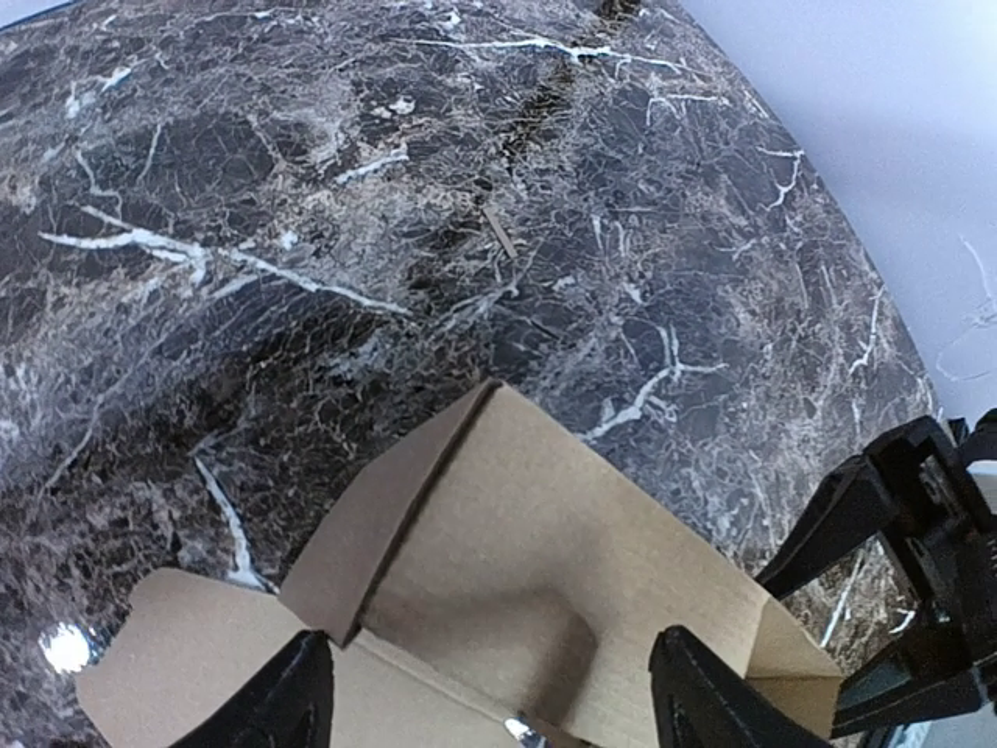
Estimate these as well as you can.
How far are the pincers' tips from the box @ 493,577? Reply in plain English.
Measured from the fingertips, the box is 1.7 cm away.
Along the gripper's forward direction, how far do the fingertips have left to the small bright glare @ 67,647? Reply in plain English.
Moving straight along its axis, the tool tip reaches the level of the small bright glare @ 67,647 after 1.8 cm.
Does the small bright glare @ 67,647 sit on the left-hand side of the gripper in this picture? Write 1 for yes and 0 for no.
1
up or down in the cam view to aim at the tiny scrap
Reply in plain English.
The gripper, to aim squarely at the tiny scrap, must move in the image up.
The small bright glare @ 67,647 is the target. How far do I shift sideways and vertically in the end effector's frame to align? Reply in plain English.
The alignment correction needed for the small bright glare @ 67,647 in the gripper's own frame is 15.0 cm left and 5.4 cm down.
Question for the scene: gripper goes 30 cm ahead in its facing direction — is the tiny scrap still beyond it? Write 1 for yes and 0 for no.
0
